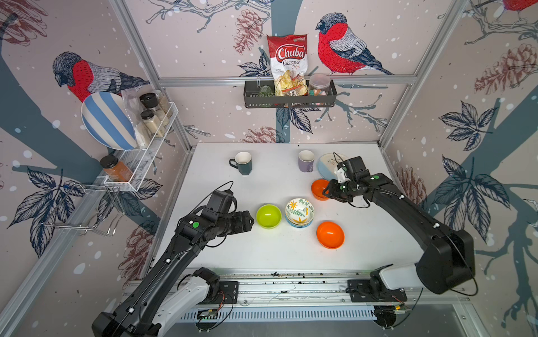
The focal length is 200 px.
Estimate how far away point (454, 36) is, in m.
0.785
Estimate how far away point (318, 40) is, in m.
0.854
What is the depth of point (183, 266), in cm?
46.8
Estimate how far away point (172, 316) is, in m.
0.503
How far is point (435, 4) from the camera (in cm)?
74.9
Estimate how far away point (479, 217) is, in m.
0.687
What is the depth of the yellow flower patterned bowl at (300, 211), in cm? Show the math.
Opposite edges: (290, 201), (310, 221)
Actual span ~ 12.0 cm
Span in pixels = sqrt((310 - 290)**2 + (221 - 201)**2) = 28 px
Distance = focal length * actual span / span in pixels = 200 * 12.0 / 28 = 85.7 cm
